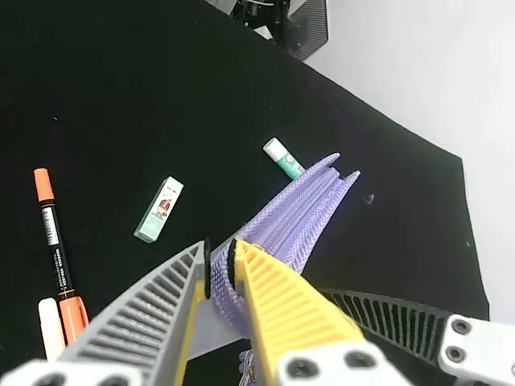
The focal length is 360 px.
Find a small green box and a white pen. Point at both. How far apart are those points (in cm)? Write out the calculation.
Small green box: pixel (160, 209), depth ≈ 33.5 cm
White pen: pixel (49, 322), depth ≈ 26.0 cm
Gap in the image plane ≈ 9.7 cm
Depth gap = 33.5 − 26.0 = 7.5 cm
Straight-line distance = √(gap in the image plane² + depth gap²) = √(9.7² + 7.5²) = 12.3 cm
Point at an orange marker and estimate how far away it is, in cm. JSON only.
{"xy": [55, 250], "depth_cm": 28.0}
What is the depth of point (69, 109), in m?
0.325
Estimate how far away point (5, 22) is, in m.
0.297
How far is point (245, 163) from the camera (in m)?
0.412
